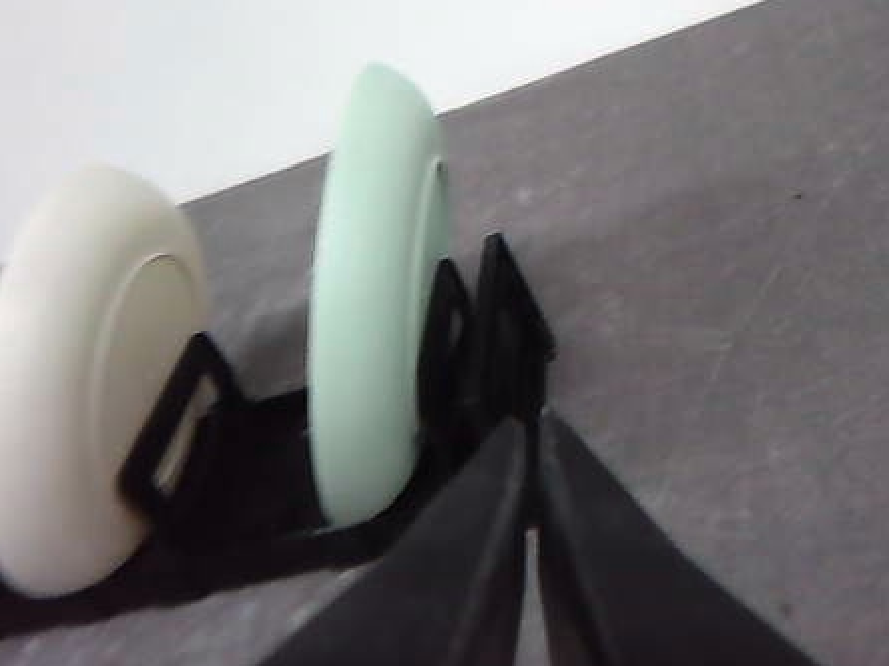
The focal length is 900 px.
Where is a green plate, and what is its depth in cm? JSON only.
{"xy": [372, 295], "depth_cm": 30.8}
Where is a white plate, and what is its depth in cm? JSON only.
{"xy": [83, 376], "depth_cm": 36.5}
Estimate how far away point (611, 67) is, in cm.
73.7
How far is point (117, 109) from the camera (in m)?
0.81
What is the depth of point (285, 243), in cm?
69.6
